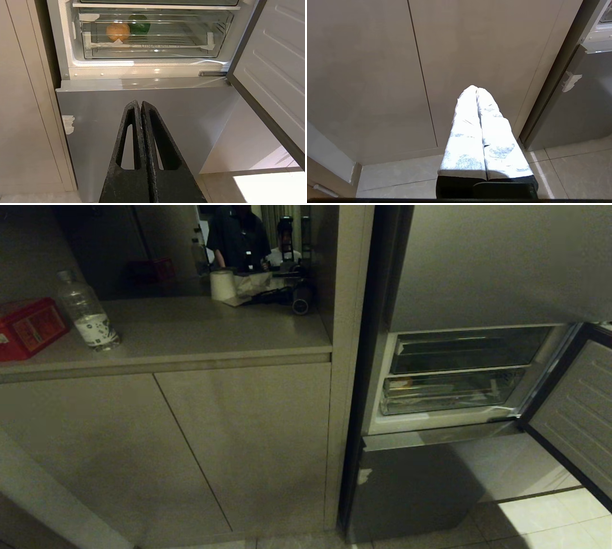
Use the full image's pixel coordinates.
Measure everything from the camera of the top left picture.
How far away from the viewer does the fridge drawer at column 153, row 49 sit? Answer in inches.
26.3 inches.
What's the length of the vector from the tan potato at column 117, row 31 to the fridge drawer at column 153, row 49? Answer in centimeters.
13.3 centimeters.
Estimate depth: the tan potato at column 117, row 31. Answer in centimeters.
61.4 centimeters.
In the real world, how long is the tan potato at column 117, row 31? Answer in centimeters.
7.3 centimeters.
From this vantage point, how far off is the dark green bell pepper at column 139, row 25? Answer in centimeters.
61.5 centimeters.
